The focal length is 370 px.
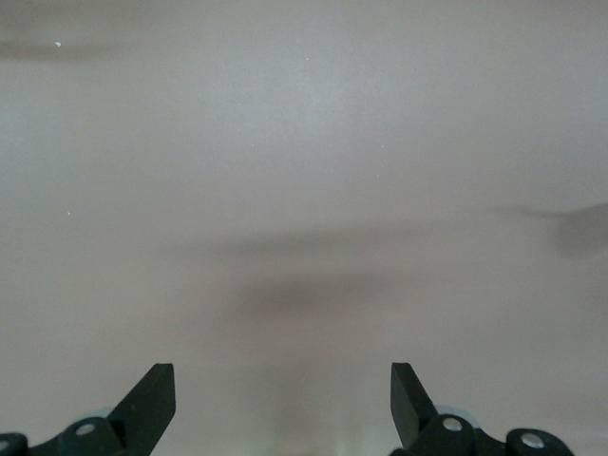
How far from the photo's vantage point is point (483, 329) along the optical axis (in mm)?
614

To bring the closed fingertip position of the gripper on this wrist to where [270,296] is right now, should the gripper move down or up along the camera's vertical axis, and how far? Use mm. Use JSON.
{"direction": "down", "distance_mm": 44}

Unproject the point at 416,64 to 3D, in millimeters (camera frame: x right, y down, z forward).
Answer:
(154, -236, 514)

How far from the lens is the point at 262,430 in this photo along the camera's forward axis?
2.195 feet

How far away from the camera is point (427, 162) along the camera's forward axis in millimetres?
549

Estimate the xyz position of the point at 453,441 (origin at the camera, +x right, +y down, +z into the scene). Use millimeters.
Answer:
(39, 56, 97)

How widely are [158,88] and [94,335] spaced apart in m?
0.42

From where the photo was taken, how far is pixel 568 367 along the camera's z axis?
63.0 centimetres

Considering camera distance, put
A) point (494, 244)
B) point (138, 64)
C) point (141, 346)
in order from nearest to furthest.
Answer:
1. point (138, 64)
2. point (494, 244)
3. point (141, 346)

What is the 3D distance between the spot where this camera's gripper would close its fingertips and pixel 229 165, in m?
0.43

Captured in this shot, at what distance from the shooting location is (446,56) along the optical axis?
0.51 m

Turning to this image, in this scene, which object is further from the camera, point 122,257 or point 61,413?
point 61,413

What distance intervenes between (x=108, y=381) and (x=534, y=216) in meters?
0.77

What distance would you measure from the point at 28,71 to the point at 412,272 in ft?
2.11

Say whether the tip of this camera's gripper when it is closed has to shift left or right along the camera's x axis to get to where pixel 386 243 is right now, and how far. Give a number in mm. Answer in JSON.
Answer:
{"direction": "right", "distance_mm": 135}

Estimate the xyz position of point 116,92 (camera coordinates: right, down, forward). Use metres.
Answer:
(-0.275, -0.201, 0.526)

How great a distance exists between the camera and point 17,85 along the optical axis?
52.5 cm

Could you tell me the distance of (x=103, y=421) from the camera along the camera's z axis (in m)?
0.11

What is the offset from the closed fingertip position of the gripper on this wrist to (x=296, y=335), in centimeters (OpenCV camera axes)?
(-0.7, 11.3, 45.7)

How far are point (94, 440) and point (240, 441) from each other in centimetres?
66.5

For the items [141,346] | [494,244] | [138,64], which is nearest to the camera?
[138,64]

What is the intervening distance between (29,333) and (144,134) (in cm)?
40.4

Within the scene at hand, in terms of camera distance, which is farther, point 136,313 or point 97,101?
point 136,313

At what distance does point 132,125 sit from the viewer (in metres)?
0.54

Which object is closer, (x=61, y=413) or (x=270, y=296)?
(x=270, y=296)

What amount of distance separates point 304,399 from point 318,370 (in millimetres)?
64

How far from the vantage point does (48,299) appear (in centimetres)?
60.9
